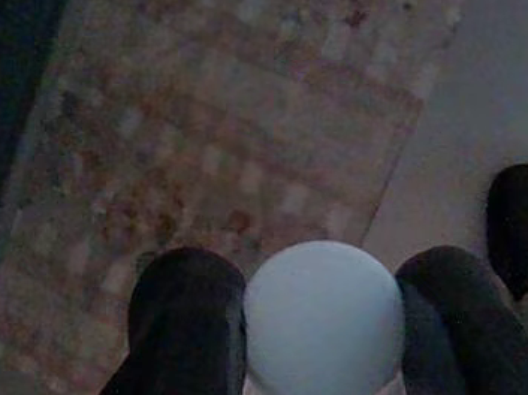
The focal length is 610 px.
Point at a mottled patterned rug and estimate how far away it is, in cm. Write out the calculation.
Position in the image: (249, 72)
Edge pixels: (51, 91), (373, 213)
Span in the image = √((373 − 51)² + (213 − 91)²) = 344 px
True span ≈ 40.1 cm
Distance from the camera = focal length × true span / span in the image = 610 × 40.1 / 344 = 71.1 cm
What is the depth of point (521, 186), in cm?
59.7
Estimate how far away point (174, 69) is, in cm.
67.6
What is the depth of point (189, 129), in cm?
68.2
